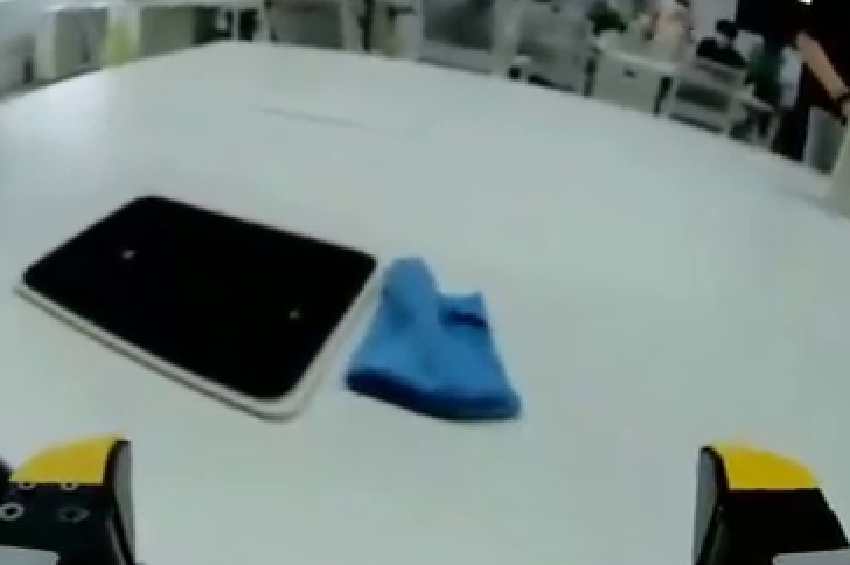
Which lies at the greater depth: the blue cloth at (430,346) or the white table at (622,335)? white table
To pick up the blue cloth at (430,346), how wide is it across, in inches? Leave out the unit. 3.2
